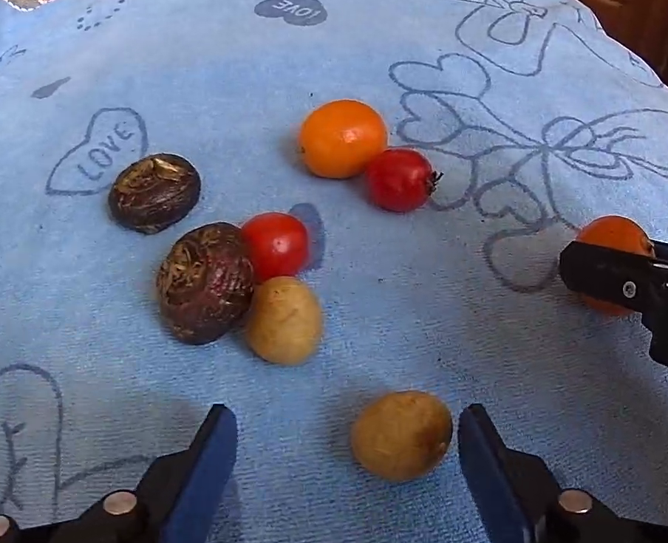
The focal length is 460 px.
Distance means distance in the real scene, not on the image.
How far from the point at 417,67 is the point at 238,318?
22.6cm

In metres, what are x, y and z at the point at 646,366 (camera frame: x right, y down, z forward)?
(0.127, 0.037, 0.150)

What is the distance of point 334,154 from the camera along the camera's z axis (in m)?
0.197

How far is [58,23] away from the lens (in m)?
0.362

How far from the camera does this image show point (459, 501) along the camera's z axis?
0.393ft

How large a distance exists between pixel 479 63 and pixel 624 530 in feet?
1.032

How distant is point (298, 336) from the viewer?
13.7 cm

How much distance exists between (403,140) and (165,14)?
28.6 cm

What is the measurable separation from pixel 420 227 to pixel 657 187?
0.561 feet

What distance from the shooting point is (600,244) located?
143mm

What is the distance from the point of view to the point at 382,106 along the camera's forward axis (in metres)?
0.253

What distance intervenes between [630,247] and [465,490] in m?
0.106

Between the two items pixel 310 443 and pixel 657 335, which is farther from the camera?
pixel 310 443

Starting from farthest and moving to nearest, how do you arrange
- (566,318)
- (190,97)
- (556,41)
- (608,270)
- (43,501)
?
(556,41), (190,97), (566,318), (608,270), (43,501)

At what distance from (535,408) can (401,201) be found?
0.328 feet

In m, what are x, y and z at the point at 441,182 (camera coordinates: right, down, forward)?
(0.051, -0.043, 0.212)

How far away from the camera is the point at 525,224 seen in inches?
7.76

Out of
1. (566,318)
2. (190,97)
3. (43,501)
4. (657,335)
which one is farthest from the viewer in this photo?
(190,97)

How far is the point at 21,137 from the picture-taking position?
232mm

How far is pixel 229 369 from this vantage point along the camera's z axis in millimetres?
148

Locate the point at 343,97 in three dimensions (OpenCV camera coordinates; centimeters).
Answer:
(0.5, -10.4, 25.8)

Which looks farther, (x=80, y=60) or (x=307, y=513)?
(x=80, y=60)

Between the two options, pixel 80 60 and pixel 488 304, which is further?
pixel 80 60
